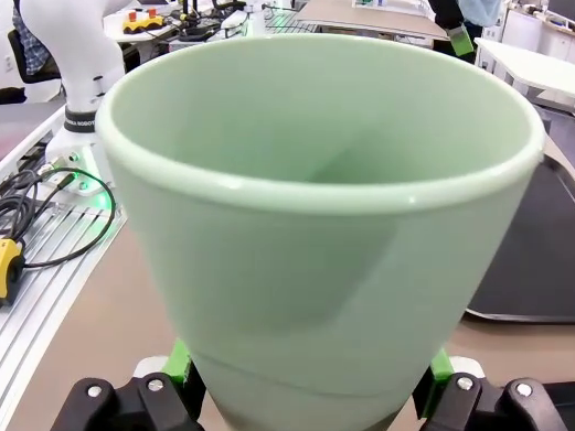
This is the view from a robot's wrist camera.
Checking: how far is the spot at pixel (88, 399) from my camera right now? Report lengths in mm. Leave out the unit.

83

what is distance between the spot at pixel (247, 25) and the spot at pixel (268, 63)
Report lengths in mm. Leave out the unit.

1591

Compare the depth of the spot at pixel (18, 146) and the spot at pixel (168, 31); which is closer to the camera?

spot at pixel (18, 146)

